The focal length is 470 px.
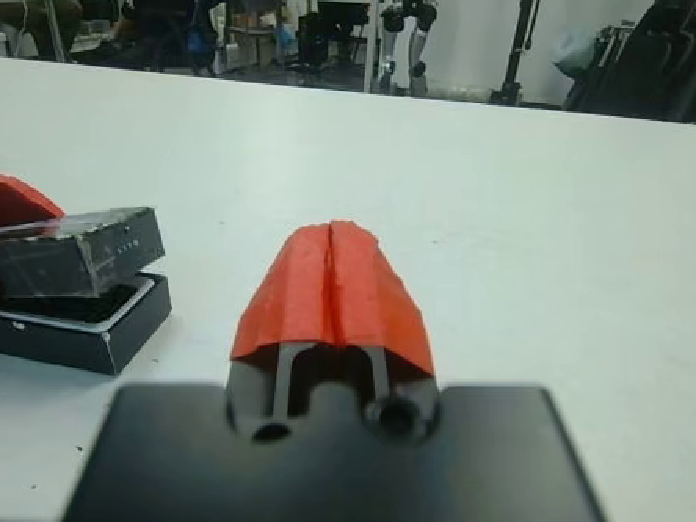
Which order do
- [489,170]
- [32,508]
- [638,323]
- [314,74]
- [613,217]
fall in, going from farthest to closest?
[314,74] → [489,170] → [613,217] → [638,323] → [32,508]

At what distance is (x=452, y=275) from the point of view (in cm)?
27.9

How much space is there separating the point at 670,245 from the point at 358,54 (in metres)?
3.519

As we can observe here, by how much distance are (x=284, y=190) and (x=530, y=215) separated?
187mm

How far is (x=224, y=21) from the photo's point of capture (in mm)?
3219

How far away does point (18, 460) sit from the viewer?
15.6 centimetres

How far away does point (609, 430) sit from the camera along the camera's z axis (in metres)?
0.188

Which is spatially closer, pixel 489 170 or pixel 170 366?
pixel 170 366

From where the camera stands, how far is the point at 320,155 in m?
0.438

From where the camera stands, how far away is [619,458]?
177 mm

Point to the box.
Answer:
(44, 326)

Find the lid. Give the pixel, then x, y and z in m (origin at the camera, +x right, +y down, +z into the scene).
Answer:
(61, 253), at (-0.108, -0.003, 0.171)

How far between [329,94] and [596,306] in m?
0.481

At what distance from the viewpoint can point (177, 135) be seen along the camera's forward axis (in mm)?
467

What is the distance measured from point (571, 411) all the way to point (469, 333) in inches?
2.23

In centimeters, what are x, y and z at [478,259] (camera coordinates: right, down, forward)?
(8.1, -0.1, 29.6)

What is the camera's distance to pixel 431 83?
11.097 feet

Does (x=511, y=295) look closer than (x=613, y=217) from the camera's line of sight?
Yes

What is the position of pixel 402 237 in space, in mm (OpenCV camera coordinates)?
(36, -16, 316)
